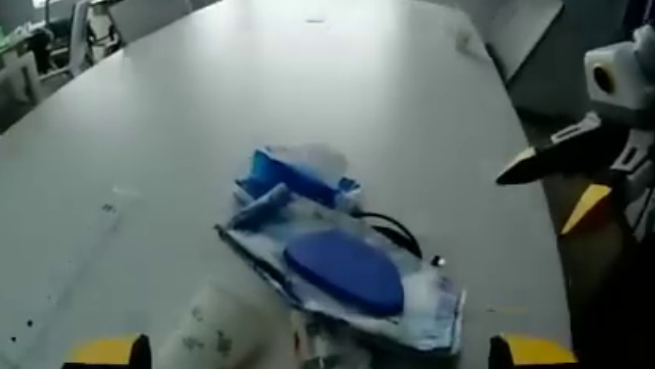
**Question:** With x increasing rightward in the image, would sorting the list [the pale cup, the blue oval sponge] by descending x leave it unchanged?
[A] yes
[B] no
**Answer:** B

**Question:** Of the two upright gridlines in a rule-of-thirds overlay, which one, right or left, is more distant from the long white strip?
[A] right
[B] left
**Answer:** A

**Question:** Suppose a laser rangefinder on the camera measures both. Which reflection returns later, the blue oval sponge or the blue tissue pack?
[A] the blue oval sponge
[B] the blue tissue pack
**Answer:** B

**Question:** If a pan meant to centre the long white strip went the right way but far too far, which edge of the view would the long white strip drift toward, left or right?
[A] left
[B] right
**Answer:** B

**Question:** Would the blue tissue pack need a longer hook than the pale cup to pull it in to the camera?
[A] no
[B] yes
**Answer:** B

**Question:** If the blue oval sponge is nudged a bit to the right in the camera view, does the horizontal gap between it and the pale cup shrink?
[A] yes
[B] no
**Answer:** B

